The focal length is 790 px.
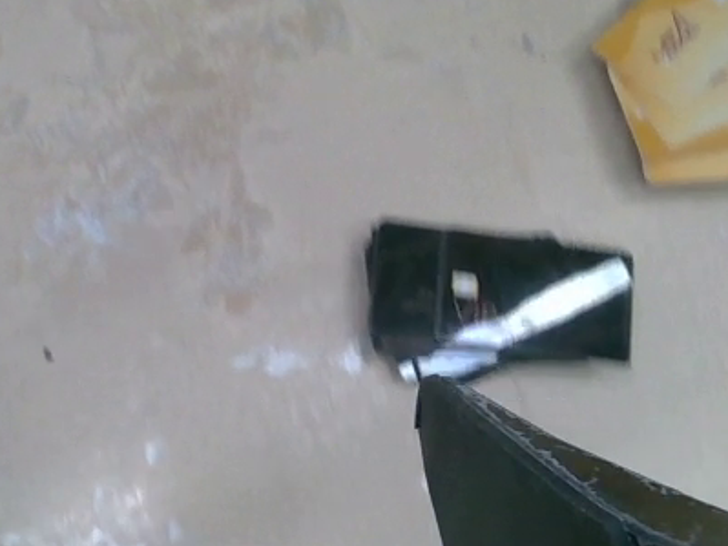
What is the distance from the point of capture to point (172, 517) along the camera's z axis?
0.353 m

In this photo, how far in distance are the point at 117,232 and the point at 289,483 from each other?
14.8 cm

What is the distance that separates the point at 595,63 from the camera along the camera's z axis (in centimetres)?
44.4

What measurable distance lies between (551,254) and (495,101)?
94 mm

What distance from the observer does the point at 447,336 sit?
37.1 centimetres

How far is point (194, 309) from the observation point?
0.378 meters

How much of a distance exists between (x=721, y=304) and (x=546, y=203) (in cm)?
9.6

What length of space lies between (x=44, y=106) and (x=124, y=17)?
0.221ft

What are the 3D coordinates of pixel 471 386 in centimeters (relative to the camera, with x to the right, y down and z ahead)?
(4.9, 5.4, 39.0)

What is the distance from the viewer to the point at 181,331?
1.231 ft

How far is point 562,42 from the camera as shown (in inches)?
17.51

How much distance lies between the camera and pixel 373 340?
0.369 meters

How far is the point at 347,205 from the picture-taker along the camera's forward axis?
40.4 centimetres

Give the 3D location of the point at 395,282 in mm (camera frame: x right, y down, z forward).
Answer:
(13, 4, 374)

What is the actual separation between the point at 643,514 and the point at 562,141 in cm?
36.2

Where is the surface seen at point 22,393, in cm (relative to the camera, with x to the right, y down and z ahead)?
(-16.4, 5.8, 35.6)

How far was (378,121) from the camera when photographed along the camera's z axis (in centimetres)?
41.8

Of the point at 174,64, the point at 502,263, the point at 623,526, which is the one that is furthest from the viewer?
the point at 174,64

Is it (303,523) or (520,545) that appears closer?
(520,545)

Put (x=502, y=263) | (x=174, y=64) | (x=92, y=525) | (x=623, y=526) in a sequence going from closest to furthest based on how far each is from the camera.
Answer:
(x=623, y=526)
(x=92, y=525)
(x=502, y=263)
(x=174, y=64)

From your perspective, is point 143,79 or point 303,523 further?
point 143,79

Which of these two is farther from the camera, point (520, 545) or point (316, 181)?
point (316, 181)

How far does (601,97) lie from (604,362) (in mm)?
140
